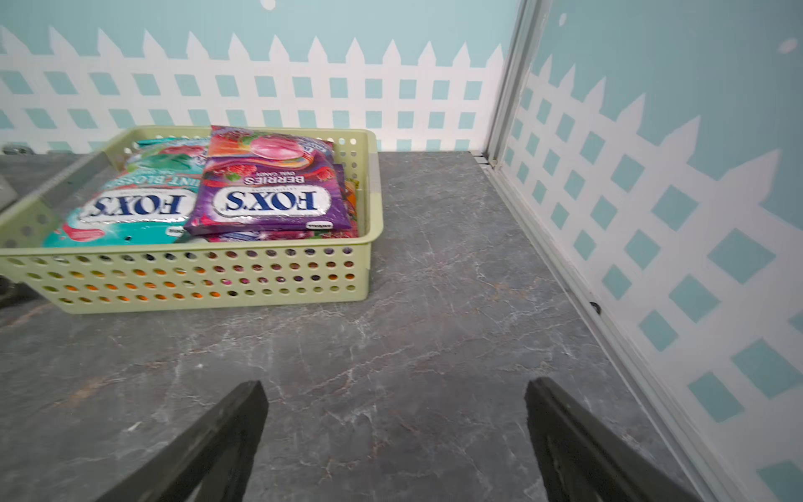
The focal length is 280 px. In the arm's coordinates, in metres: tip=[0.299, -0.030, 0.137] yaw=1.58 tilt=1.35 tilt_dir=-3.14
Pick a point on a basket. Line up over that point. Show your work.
Basket: at (313, 270)
Spot straight below the gripper: (387, 500)
Error right in the image ≈ -0.069 m
Error up in the image ≈ 0.131 m
Image right, in the arm's axes = (cos(yaw), sin(yaw)) = (cos(1.58), sin(1.58)) = (-0.009, 1.000)
Image up, in the arm's axes = (-sin(yaw), cos(yaw)) = (-1.000, -0.009)
Move = error right * image right + error up * image up = -0.069 * (-0.009, 1.000) + 0.131 * (-1.000, -0.009) = (-0.130, -0.070) m
New position = tip + move = (0.299, -0.030) + (-0.130, -0.070) = (0.169, -0.100) m
Distance to move = sqrt((-0.130)^2 + (-0.070)^2) = 0.148 m
Lined up to begin with (within 0.02 m)? 0.148 >= 0.02, so no
